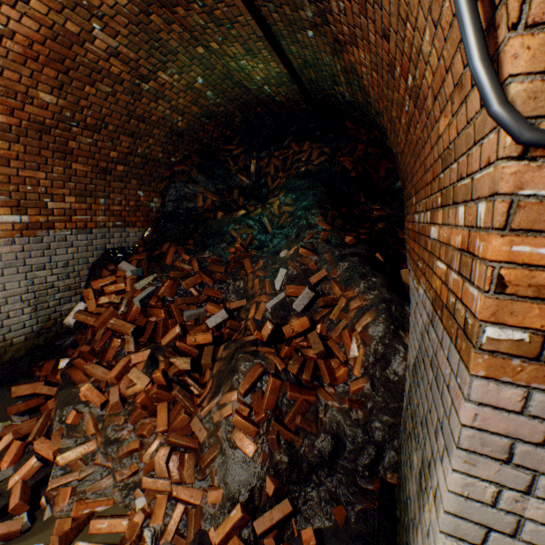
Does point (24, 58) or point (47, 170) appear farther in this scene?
point (47, 170)

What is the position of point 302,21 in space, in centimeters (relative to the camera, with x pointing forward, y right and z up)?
(292, 30, 259)

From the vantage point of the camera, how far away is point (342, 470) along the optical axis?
7.84 feet

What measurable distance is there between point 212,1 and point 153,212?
3.57 metres

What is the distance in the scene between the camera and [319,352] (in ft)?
9.60

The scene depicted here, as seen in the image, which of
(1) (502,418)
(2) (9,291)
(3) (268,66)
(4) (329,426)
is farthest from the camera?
(3) (268,66)

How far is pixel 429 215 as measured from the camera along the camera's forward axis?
1.98 metres

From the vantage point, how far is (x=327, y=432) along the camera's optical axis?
8.33 feet

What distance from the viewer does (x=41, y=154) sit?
11.5 feet

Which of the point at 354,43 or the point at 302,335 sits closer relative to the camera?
the point at 354,43

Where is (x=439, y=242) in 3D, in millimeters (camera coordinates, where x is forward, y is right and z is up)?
(1563, 917, 161)

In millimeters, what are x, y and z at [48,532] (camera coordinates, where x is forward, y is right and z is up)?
(2373, -1910, -2212)

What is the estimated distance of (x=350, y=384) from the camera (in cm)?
282

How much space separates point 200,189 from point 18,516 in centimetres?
504

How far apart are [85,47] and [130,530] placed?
480 cm

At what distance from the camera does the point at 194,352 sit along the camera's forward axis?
148 inches

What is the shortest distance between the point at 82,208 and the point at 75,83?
1.62 metres

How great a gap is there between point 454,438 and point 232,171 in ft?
19.4

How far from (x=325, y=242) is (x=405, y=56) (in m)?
2.14

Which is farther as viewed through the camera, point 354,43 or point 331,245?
point 331,245

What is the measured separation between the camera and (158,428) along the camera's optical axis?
2808 mm

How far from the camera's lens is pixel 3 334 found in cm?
350

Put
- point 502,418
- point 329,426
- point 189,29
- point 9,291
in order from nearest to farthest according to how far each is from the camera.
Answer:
1. point 502,418
2. point 329,426
3. point 189,29
4. point 9,291
